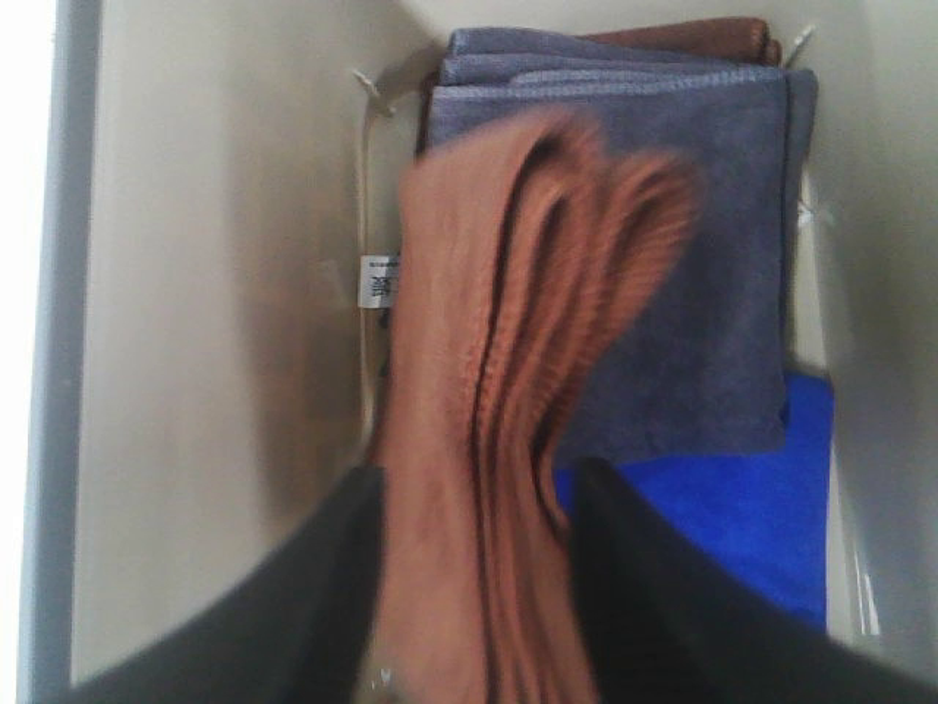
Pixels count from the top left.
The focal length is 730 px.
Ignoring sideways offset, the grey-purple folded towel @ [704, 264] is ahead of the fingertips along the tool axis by 19 cm.
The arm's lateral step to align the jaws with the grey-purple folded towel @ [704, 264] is 10 cm right.
